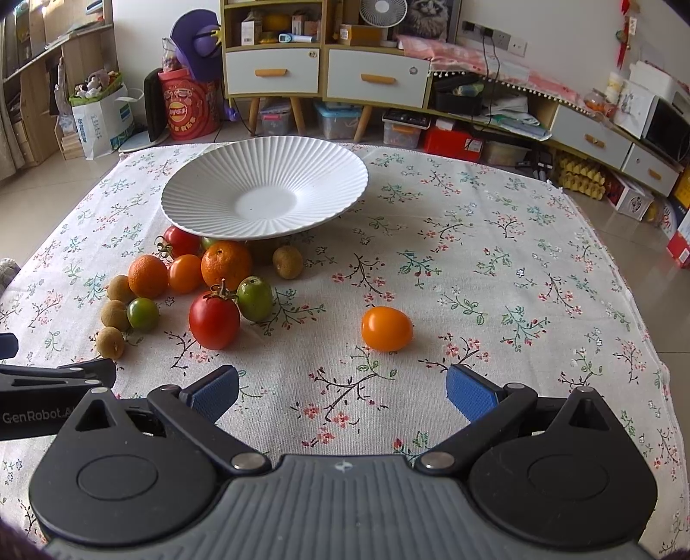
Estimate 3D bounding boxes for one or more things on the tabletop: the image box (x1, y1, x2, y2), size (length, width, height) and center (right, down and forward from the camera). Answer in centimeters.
red tomato: [188, 291, 240, 350], [3.4, 2.9, 3.5], [-8.9, 3.3, 20.9] cm
small brown fruit: [100, 300, 130, 332], [2.6, 1.8, 2.2], [-18.5, 2.9, 21.2] cm
green tomato: [127, 298, 159, 332], [2.5, 1.9, 2.2], [-15.7, 2.9, 21.6] cm
orange tomato: [361, 306, 413, 352], [3.4, 2.6, 2.3], [2.9, 3.7, 22.2] cm
green tomato: [236, 276, 273, 323], [2.3, 2.3, 3.1], [-6.4, 1.7, 22.7] cm
orange tomato: [169, 254, 203, 294], [2.6, 2.5, 2.4], [-13.1, -0.4, 24.5] cm
small brown fruit: [272, 246, 304, 280], [2.2, 2.0, 2.3], [-4.6, -1.1, 25.9] cm

